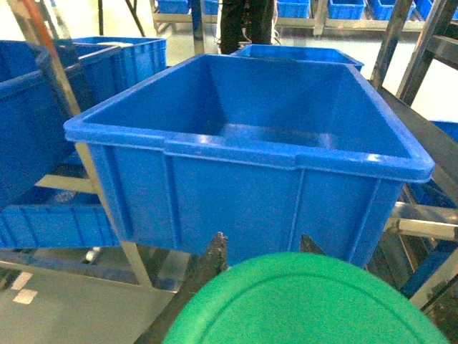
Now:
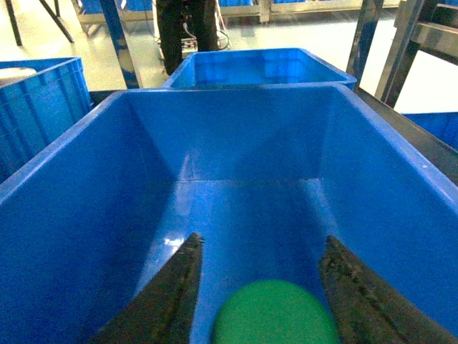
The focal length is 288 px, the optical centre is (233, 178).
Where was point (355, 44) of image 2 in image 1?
[381, 49]
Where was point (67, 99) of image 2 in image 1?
[153, 66]
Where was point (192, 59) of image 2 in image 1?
[249, 47]
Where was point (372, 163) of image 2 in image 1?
[353, 102]
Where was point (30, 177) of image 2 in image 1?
[164, 75]
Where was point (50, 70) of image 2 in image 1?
[147, 43]
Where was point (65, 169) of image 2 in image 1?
[175, 81]
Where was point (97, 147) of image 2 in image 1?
[188, 79]
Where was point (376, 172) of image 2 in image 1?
[354, 106]
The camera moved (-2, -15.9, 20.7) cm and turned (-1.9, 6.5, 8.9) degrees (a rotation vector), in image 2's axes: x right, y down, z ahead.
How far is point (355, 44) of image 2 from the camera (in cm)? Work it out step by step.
Match in image 1: (381, 49)
Lens distortion: small
Without the rotation = (381, 49) rotated by (1.9, -6.5, -8.9) degrees = (323, 25)
Shift in x = 323 - 355 = -32 px
Pixels from centre = 323 - 233 = 90 px
Depth = (focal length · move right - pixels from centre · move ahead) / shift = (288 · (-2) - 90 · 20.7) / (-32) = (-576 - 1863) / (-32) = -2439 / (-32) = 76.2 cm
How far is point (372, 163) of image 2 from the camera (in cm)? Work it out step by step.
Match in image 1: (353, 102)
Lens distortion: small
Without the rotation = (353, 102) rotated by (1.9, -6.5, -8.9) degrees = (304, 80)
Shift in y = 80 - 163 = -83 px
Pixels from centre = 80 - 178 = -98 px
Depth = (focal length · move down - pixels from centre · move ahead) / shift = (288 · (-15.9) - (-98) · 20.7) / (-83) = (-4579.2 - (-2028.6)) / (-83) = -2550.6 / (-83) = 30.7 cm
